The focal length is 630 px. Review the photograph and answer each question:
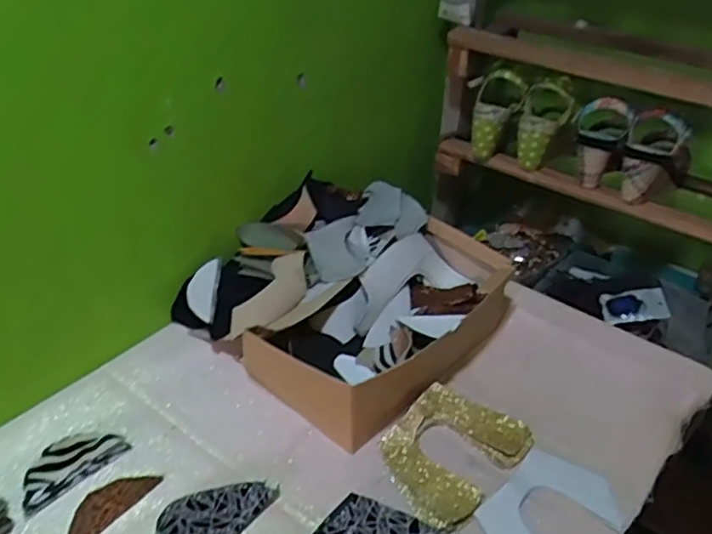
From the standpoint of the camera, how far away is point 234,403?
2.541 feet

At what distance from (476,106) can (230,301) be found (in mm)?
567

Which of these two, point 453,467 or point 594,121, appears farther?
point 594,121

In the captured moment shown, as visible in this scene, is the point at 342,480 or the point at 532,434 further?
the point at 532,434

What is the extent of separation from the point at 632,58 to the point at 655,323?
442 mm

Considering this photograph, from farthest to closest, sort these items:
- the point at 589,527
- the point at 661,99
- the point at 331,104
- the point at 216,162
the point at 331,104 > the point at 661,99 > the point at 216,162 > the point at 589,527

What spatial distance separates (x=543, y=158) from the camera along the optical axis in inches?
41.49

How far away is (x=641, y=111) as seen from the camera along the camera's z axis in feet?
3.21

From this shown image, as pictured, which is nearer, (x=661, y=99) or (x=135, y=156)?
(x=135, y=156)

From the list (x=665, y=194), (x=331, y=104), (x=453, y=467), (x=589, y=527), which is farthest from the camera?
(x=331, y=104)

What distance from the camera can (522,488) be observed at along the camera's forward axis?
26.92 inches

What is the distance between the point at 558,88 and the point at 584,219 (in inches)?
15.76

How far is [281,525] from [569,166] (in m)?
0.76

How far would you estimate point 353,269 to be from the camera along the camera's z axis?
0.85 metres

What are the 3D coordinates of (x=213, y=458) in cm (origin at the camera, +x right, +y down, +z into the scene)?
(-16.1, 21.6, 70.4)

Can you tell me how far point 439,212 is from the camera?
53.26 inches

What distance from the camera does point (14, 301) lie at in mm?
718

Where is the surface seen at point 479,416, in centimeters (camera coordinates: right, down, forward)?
(14.8, 17.9, 75.4)

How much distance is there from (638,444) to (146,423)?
1.919 feet

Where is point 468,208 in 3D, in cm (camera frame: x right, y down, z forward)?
(23.8, -12.4, 133.6)

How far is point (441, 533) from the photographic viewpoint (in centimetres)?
61.1

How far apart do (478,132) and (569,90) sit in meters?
0.16

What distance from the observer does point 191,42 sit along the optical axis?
2.418ft
